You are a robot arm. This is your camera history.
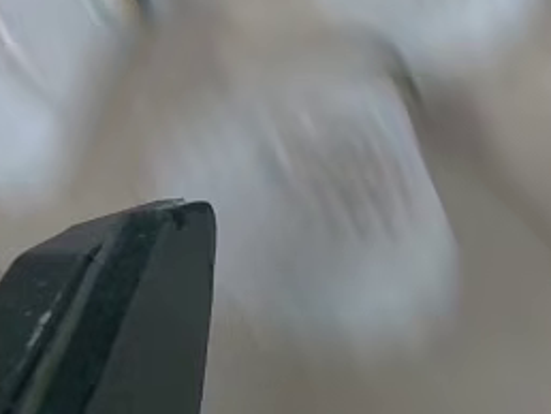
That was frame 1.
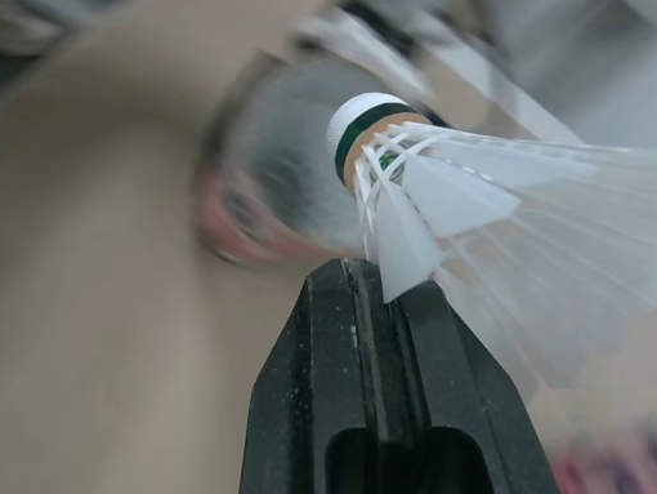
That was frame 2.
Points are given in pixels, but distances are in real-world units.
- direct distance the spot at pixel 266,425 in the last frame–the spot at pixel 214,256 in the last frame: 227 millimetres
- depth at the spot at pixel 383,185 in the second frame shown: 94 millimetres
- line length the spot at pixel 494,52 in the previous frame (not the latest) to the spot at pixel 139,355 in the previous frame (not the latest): 170 millimetres
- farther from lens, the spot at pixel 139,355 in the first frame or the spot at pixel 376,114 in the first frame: The spot at pixel 376,114 in the first frame
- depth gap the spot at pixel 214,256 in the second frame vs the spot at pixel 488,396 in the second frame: 217 millimetres
